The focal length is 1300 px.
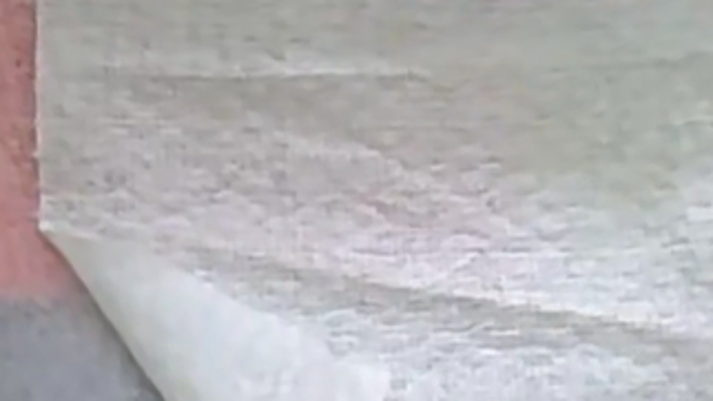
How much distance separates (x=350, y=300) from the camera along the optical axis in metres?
0.173

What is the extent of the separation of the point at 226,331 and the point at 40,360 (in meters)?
0.025

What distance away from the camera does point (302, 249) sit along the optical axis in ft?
0.575

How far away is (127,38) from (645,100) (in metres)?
0.071

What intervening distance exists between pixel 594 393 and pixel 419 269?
2.8 centimetres

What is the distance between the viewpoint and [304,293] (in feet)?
0.570

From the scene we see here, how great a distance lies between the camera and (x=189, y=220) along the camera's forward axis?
0.176 meters

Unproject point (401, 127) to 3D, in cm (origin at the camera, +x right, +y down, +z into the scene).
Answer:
(0.6, -1.0, 17.9)

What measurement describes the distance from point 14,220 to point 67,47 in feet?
0.080

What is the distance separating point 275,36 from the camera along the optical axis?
179mm

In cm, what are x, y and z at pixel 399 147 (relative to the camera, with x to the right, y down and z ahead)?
(0.6, -0.7, 17.9)

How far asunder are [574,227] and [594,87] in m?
0.019

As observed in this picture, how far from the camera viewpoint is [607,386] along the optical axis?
16.9 cm

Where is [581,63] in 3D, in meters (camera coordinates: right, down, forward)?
(0.031, -0.019, 0.179)

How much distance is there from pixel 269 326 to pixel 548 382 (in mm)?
37

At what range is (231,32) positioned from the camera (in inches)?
7.05

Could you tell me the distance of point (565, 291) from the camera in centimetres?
17.4

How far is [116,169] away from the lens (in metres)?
0.177
